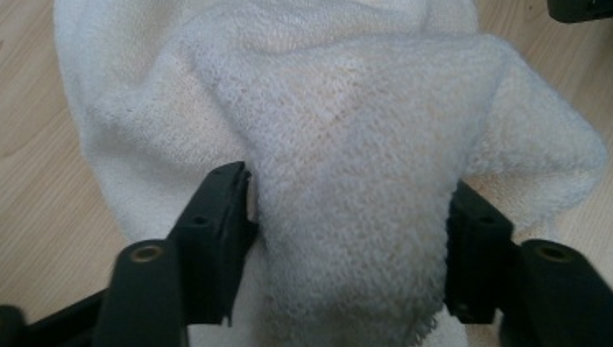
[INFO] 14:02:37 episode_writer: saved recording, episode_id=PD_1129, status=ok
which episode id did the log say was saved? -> PD_1129
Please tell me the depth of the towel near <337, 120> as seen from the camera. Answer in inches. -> 3.3 inches
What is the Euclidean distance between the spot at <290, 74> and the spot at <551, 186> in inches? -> 3.1 inches
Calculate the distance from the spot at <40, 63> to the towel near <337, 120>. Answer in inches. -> 8.8 inches
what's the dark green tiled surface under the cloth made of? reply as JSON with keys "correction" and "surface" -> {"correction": "the surface isn't dark green or tiled", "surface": "light tan with a wood-grain look"}
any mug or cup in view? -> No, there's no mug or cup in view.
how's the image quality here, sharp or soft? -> A bit soft and grainy
